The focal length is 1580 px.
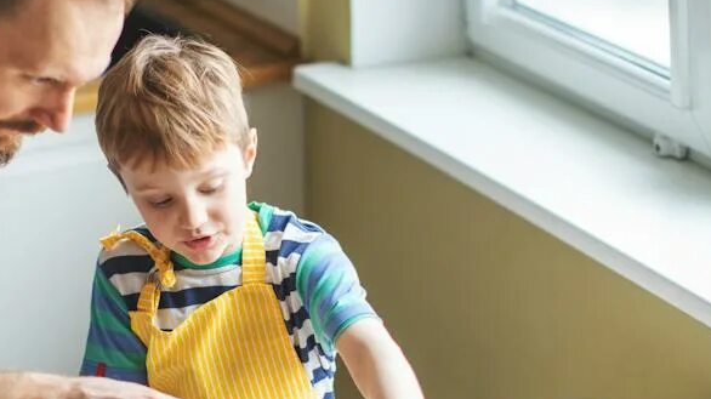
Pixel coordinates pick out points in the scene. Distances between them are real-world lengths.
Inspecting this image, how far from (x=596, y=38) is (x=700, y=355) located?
2.10 ft

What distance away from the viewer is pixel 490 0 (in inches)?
101

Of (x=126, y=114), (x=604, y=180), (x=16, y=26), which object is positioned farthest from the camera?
(x=604, y=180)

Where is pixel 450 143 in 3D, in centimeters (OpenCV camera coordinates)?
(13, -8, 226)

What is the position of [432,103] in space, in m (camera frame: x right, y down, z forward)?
(0.12, -0.15, 2.44)

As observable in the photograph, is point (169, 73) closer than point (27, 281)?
Yes

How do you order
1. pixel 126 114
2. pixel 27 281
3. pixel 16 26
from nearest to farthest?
pixel 16 26 → pixel 126 114 → pixel 27 281

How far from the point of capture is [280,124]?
274 centimetres

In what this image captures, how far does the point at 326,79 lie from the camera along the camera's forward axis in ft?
8.45

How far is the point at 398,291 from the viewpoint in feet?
8.49

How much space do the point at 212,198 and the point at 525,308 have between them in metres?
0.66

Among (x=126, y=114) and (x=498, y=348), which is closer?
(x=126, y=114)

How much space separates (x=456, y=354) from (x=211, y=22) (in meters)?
0.83

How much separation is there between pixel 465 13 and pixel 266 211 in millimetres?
915

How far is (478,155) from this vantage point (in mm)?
2212

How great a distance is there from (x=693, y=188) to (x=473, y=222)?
361mm

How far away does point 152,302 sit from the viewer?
1.81 m

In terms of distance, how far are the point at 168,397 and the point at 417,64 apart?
135cm

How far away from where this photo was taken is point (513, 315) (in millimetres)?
2266

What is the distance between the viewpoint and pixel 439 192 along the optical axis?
240 cm

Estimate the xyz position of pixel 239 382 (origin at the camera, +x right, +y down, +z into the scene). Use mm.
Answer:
(-132, 209, 1800)

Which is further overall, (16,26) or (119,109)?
(119,109)

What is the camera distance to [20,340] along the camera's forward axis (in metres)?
2.65
